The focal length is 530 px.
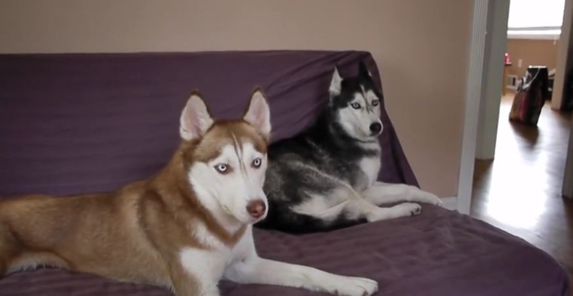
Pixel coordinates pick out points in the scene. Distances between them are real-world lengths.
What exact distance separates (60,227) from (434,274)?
1.10 metres

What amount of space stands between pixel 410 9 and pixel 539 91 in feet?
12.3

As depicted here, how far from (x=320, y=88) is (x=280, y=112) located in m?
0.22

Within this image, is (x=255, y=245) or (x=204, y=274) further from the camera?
(x=255, y=245)

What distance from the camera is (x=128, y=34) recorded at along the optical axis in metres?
2.24

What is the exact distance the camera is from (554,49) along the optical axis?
7.32m

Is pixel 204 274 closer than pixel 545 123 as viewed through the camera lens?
Yes

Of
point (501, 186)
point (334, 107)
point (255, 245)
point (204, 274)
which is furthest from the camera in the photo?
point (501, 186)

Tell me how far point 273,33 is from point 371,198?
926mm

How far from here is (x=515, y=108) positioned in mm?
5996

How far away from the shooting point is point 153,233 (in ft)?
4.88

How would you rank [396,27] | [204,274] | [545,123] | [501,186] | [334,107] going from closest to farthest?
[204,274]
[334,107]
[396,27]
[501,186]
[545,123]

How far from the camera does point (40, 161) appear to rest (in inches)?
72.3

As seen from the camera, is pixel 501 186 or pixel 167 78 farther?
pixel 501 186

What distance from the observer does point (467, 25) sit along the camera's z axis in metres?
2.91

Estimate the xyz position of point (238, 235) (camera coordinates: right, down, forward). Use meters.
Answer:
(-0.14, 0.25, 1.50)

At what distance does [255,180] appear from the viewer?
1.38 m

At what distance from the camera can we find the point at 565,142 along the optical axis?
4.93 meters

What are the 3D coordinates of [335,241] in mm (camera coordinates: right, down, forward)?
(168, 318, 1792)

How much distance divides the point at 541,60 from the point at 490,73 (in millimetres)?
3920

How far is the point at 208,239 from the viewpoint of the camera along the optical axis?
1446mm

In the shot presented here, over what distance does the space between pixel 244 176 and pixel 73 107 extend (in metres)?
0.87

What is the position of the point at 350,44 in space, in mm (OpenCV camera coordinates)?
(324, -525, 2674)
